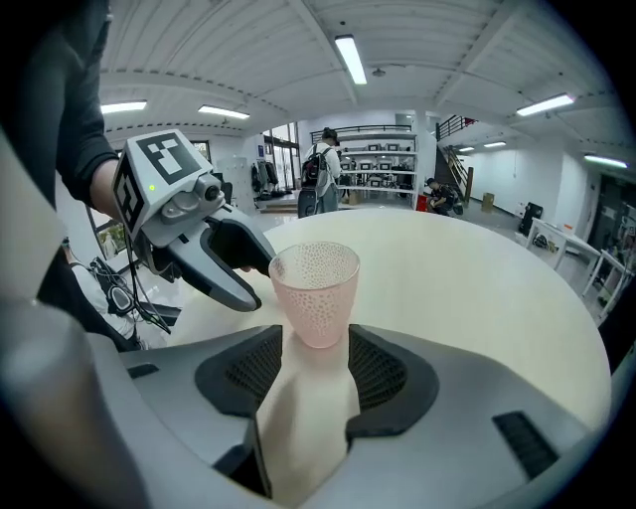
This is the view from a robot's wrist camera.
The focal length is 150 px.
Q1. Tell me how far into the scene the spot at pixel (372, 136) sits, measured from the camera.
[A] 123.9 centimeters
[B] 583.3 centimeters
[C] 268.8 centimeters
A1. C

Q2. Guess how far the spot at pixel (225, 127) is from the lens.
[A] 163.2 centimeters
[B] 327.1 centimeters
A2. B

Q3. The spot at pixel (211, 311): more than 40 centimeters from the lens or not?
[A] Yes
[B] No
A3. B

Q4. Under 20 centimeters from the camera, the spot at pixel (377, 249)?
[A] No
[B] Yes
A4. A

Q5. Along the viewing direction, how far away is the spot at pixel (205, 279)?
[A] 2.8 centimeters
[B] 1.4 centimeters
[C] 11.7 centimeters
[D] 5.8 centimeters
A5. C

